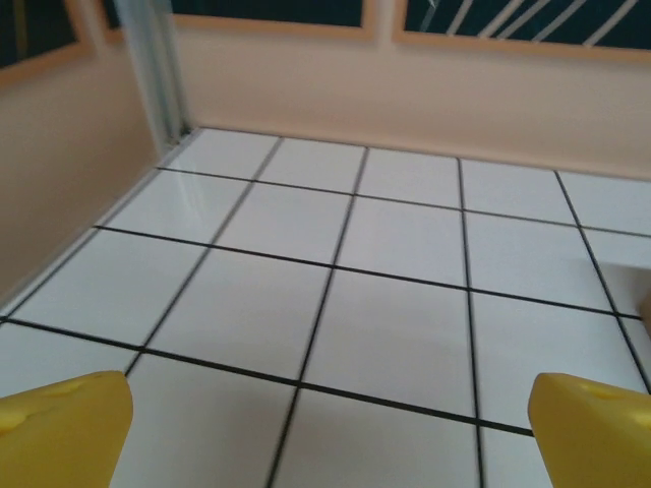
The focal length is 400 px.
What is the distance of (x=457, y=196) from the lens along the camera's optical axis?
381 millimetres

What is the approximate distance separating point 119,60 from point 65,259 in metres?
0.236

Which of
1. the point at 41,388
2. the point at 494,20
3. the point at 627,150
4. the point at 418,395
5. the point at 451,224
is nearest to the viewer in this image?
the point at 41,388

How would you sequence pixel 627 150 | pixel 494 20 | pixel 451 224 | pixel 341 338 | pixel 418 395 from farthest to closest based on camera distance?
pixel 627 150 > pixel 494 20 > pixel 451 224 > pixel 341 338 > pixel 418 395

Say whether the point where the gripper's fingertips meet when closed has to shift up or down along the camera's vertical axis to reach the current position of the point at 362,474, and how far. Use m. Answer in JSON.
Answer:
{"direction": "down", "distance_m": 0.077}

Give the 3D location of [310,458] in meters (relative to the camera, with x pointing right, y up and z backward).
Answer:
(-0.006, -0.106, -0.200)

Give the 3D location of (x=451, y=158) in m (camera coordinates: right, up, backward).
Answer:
(0.138, 0.096, -0.436)

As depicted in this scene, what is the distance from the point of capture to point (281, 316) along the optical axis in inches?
10.54

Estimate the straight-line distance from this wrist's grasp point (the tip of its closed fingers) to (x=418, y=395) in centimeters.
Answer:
15.1

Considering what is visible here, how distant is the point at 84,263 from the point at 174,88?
0.896 feet

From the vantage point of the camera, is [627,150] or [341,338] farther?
[627,150]

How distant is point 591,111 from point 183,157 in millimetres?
430

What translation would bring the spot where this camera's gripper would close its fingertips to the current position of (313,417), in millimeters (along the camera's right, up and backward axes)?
(-7, -58, -122)

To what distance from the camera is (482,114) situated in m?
0.439

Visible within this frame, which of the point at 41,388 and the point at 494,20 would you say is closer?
the point at 41,388

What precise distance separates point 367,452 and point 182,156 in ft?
1.147

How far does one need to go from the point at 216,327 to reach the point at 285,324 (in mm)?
45

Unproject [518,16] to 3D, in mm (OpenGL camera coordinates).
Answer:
(185, 218, -379)

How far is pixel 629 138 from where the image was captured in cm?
42.1

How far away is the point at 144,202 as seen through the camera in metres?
0.364

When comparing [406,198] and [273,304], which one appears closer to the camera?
[273,304]

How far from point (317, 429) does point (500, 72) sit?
1.270 ft

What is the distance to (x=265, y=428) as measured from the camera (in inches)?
8.28

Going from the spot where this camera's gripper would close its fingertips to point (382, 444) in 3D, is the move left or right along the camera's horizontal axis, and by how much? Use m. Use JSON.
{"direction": "right", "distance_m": 0.029}

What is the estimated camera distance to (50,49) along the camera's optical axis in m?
0.341

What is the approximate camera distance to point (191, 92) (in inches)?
19.58

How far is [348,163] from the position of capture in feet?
1.391
